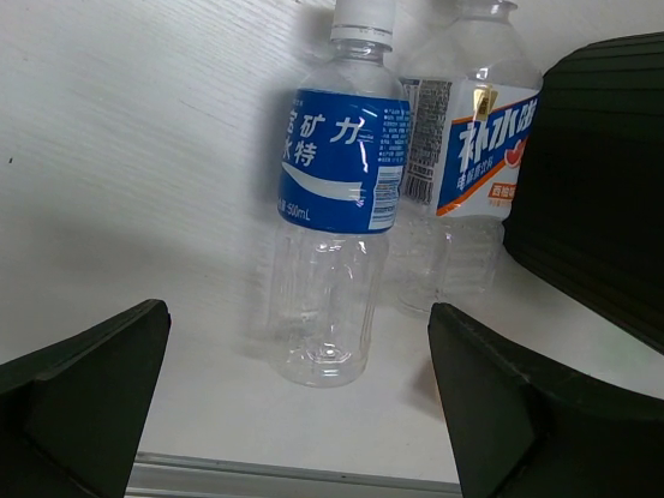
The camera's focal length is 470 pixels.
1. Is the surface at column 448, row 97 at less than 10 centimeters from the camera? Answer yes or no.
No.
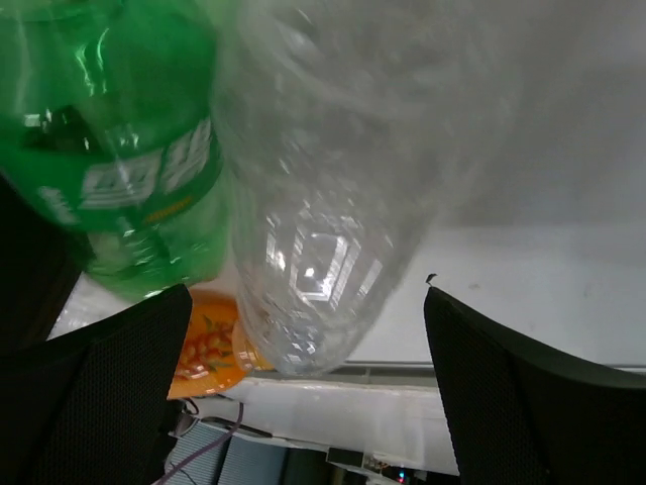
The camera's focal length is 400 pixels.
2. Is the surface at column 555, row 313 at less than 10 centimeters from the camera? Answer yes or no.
No.
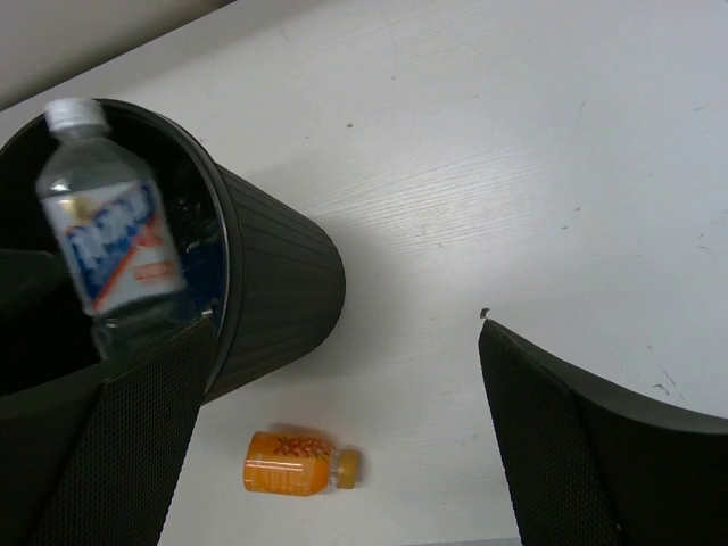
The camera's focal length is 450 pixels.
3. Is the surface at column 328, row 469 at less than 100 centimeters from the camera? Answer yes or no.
Yes.
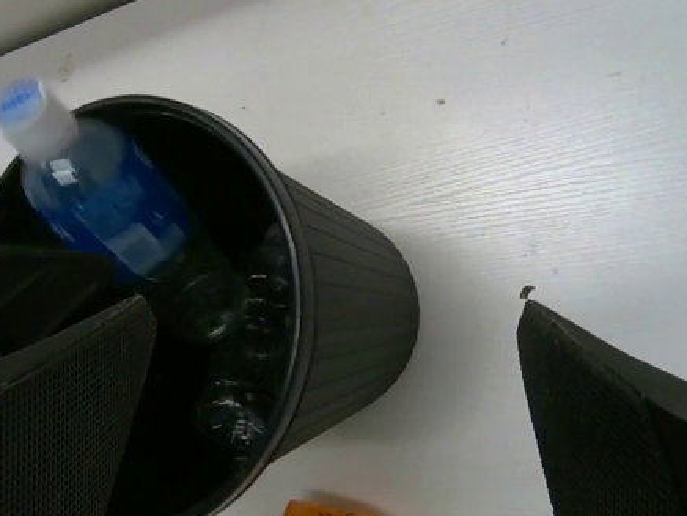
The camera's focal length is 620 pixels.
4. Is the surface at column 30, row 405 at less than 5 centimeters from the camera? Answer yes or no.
No.
